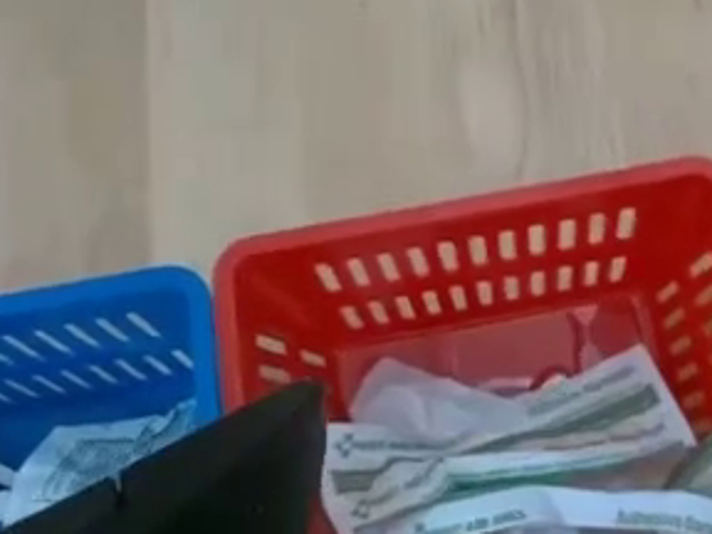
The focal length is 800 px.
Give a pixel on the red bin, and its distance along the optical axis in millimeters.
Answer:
[436,280], 195 millimeters

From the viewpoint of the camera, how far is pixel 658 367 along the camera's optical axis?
0.203 metres

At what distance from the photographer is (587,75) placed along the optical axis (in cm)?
23.5

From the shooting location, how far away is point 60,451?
21.1 centimetres

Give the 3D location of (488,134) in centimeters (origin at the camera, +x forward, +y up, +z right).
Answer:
(23.5, 3.9, 4.0)

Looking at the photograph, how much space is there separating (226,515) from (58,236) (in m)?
0.186

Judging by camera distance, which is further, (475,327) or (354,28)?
(354,28)

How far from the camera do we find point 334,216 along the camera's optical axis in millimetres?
236

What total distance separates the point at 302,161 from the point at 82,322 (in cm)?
8.2

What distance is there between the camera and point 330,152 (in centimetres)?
24.1

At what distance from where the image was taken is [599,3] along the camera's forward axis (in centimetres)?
24.1

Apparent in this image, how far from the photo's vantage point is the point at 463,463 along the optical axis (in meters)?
0.179

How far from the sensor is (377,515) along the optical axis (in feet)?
0.584

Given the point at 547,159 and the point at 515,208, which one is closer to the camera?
the point at 515,208

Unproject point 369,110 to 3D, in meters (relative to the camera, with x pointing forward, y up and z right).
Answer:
(0.243, 0.047, 0.005)

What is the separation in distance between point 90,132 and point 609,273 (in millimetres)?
159

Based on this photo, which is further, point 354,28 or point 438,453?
point 354,28
